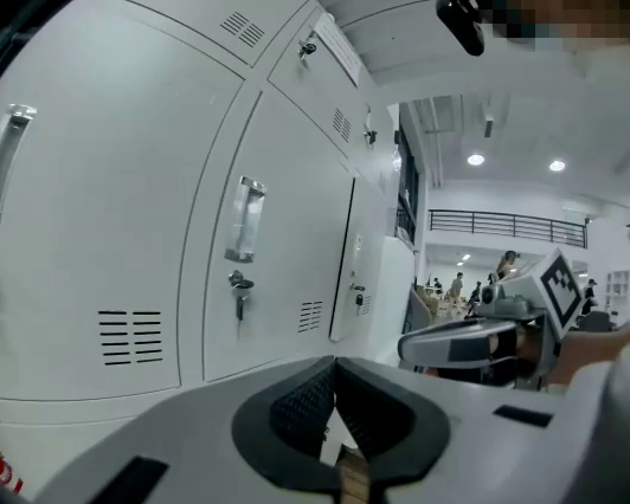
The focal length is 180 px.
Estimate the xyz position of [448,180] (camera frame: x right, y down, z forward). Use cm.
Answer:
(516.8, -296.9, 580.1)

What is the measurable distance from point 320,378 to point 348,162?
1.511 feet

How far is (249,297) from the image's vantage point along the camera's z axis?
244 millimetres

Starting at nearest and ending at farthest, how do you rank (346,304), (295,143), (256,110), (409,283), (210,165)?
(210,165), (256,110), (295,143), (346,304), (409,283)

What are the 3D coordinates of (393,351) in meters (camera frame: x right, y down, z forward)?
(0.425, 0.546, 0.831)

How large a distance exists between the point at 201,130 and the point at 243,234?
0.460ft

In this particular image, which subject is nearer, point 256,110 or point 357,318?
point 256,110

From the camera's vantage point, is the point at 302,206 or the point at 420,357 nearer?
the point at 420,357

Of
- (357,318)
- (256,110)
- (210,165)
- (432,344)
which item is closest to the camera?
(432,344)

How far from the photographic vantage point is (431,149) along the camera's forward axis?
15.666 ft

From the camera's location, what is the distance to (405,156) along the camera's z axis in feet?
14.68

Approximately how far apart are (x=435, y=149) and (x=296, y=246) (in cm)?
674.1

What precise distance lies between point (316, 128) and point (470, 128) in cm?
603.2

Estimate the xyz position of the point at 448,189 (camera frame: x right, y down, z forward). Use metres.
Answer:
(5.107, -2.551, 5.776)

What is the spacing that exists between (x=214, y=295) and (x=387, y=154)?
765mm

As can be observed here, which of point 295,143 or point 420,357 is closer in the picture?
point 420,357

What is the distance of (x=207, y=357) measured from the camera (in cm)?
19.4

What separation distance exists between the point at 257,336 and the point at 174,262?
160 millimetres

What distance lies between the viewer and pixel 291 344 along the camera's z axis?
12.32 inches

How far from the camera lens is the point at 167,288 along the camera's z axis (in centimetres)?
16.5

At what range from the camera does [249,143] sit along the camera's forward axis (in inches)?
8.97

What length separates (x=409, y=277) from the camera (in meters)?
0.93

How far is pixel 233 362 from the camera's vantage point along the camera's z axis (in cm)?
22.3
